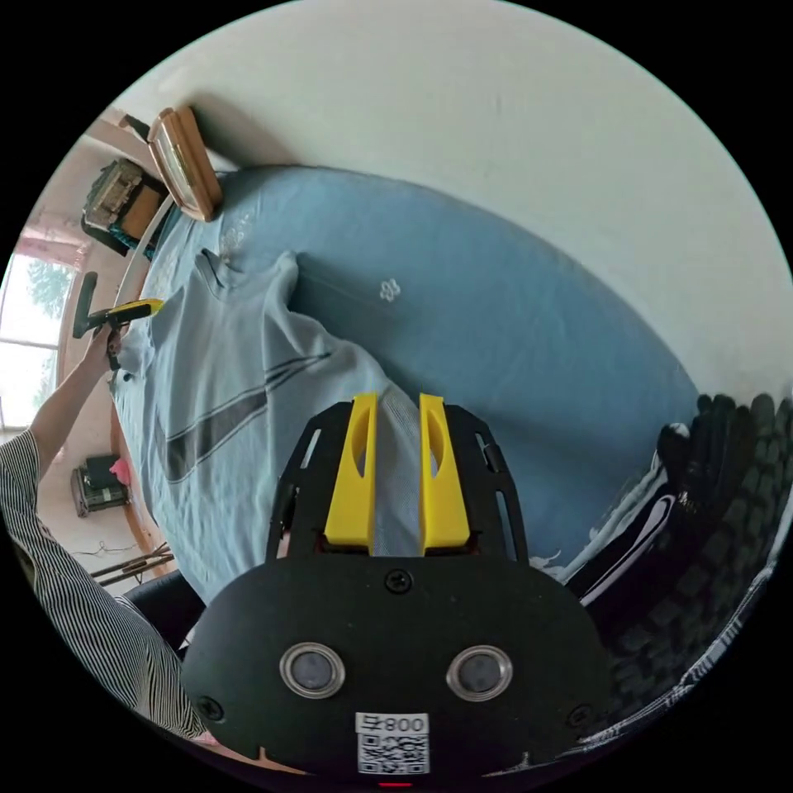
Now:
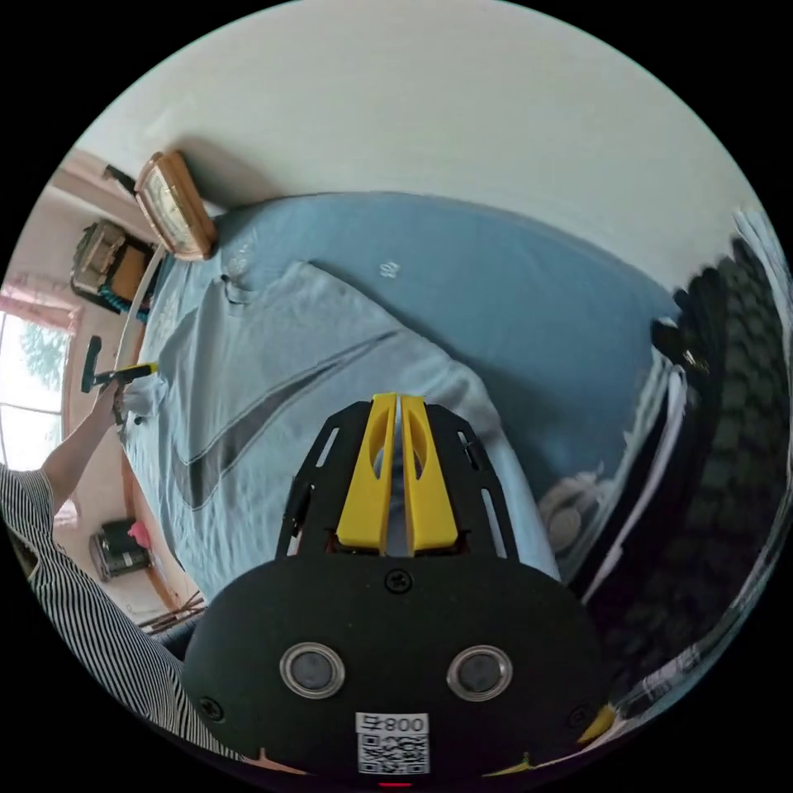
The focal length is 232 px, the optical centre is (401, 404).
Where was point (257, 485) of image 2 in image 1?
[229, 480]
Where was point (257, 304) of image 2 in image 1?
[242, 291]
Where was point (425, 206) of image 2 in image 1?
[447, 214]
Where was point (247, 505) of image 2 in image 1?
[219, 494]
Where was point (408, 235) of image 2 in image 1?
[419, 248]
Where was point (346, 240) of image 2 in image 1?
[349, 239]
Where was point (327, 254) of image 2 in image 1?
[325, 252]
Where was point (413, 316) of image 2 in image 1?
[402, 354]
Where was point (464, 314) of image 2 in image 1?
[458, 366]
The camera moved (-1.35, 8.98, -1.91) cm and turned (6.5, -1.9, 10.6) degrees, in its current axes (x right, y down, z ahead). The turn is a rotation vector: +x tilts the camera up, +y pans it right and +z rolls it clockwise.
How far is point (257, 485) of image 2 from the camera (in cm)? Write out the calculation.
In image 1: (229, 480)
Lens distortion: too large to triangulate
Depth ≈ 35.5 cm
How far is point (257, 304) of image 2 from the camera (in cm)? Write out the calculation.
In image 1: (242, 291)
Lens distortion: too large to triangulate
Depth ≈ 38.9 cm
